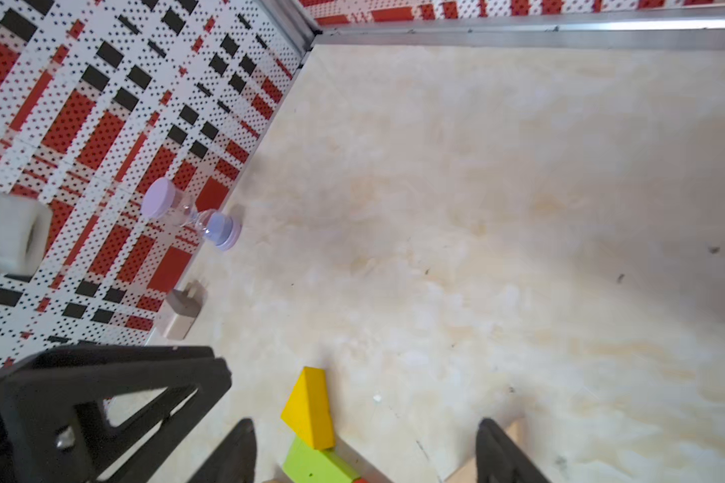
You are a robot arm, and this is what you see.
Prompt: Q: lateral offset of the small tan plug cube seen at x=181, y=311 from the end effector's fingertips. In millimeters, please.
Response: Left by 212mm

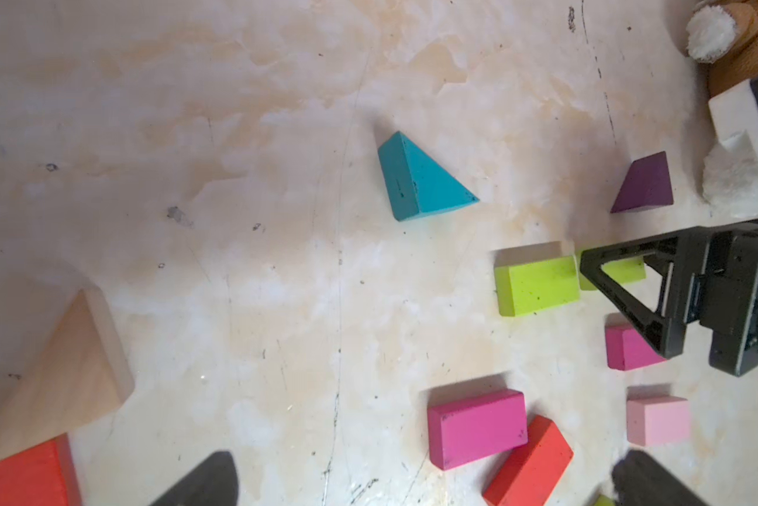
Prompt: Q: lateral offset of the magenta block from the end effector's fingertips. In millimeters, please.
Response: Right by 150mm

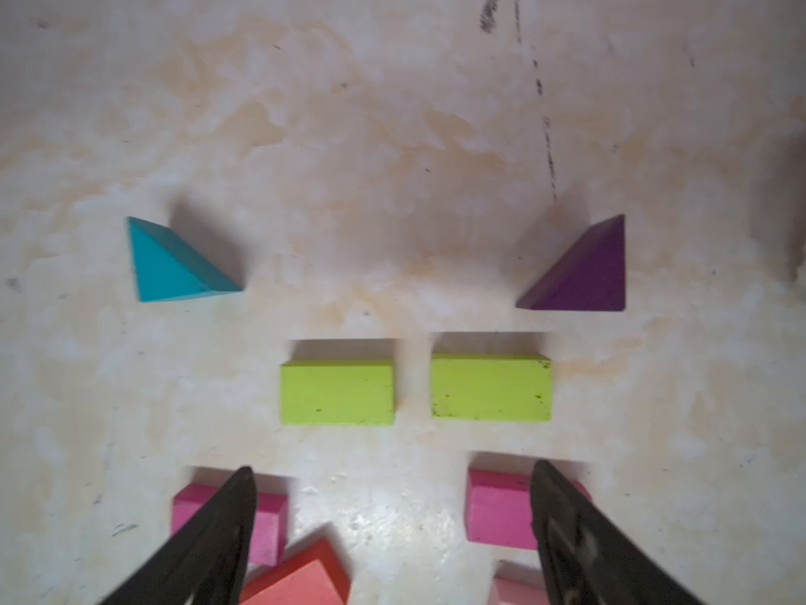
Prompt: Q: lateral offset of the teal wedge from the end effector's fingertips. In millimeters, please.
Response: Left by 107mm

